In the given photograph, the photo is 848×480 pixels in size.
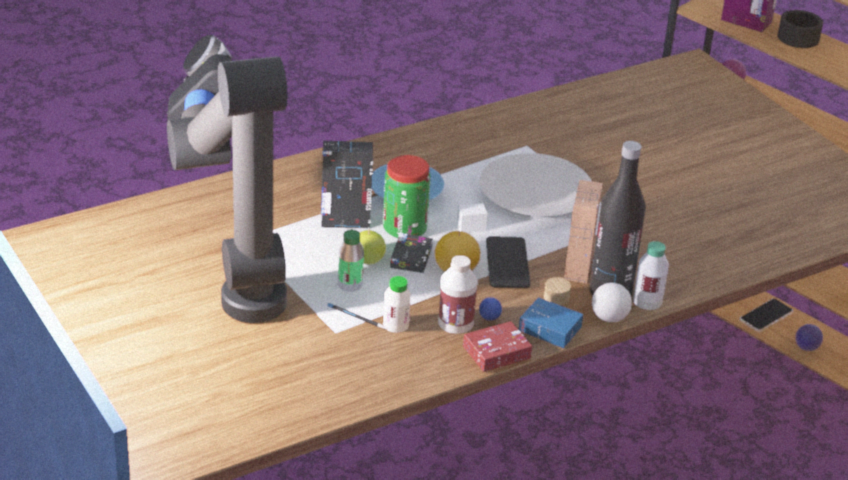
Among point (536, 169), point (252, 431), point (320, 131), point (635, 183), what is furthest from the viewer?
point (320, 131)

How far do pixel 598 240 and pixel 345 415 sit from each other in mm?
552

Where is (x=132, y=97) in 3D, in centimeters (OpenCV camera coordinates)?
(-86.3, -42.2, 490.7)

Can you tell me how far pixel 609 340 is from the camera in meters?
2.819

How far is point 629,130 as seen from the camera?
11.024 feet

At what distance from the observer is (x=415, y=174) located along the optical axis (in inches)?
115.47

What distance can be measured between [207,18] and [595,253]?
2767mm

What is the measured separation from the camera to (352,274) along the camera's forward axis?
112.18 inches

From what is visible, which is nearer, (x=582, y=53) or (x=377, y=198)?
(x=377, y=198)

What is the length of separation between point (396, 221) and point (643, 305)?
467mm

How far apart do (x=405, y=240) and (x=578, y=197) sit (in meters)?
0.326

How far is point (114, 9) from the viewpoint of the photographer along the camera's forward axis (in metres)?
5.349

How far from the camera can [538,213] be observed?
307.2 centimetres

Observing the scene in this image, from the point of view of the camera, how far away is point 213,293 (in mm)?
2847

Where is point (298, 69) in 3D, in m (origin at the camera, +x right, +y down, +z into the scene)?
(-0.386, -0.524, 5.094)

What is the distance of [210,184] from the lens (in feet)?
10.237

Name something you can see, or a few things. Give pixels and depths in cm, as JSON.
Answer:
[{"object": "bottle", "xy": [620, 226], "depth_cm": 278.6}, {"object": "block", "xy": [472, 217], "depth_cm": 301.6}]

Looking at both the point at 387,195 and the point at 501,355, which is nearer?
the point at 501,355
